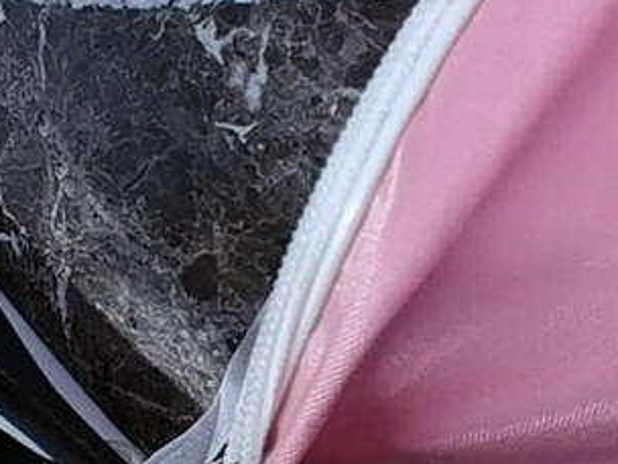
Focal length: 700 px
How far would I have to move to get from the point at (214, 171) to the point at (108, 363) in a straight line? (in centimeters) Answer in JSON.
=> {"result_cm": 9}
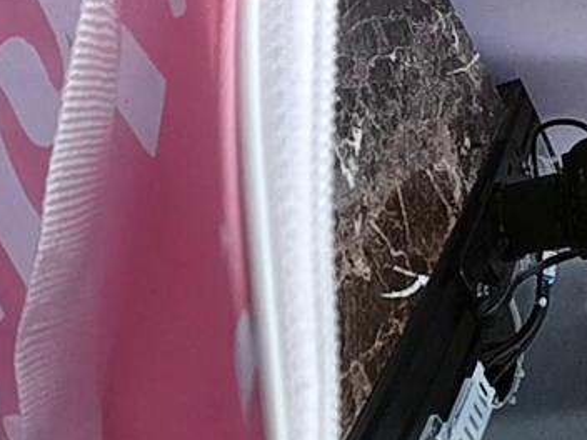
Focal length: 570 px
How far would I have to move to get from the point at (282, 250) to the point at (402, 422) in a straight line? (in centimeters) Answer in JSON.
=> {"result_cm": 31}
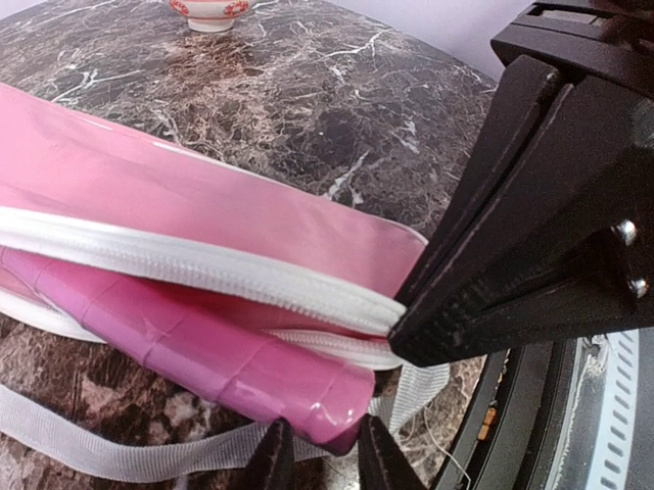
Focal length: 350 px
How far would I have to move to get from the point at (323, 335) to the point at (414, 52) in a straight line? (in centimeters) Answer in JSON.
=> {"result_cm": 39}
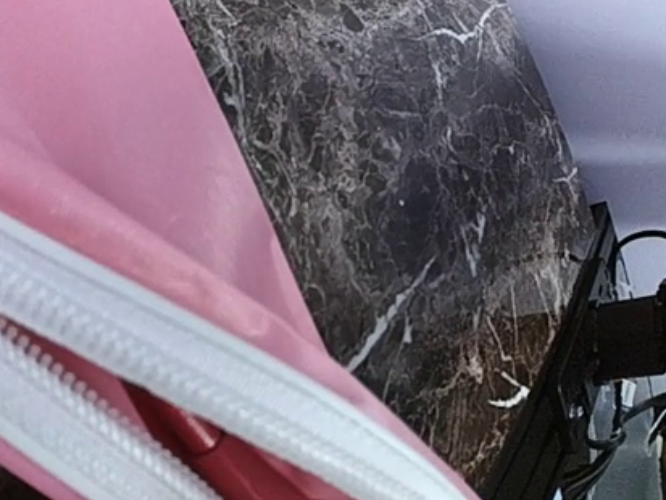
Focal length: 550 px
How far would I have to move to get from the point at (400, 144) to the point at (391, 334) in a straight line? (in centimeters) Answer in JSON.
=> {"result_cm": 9}
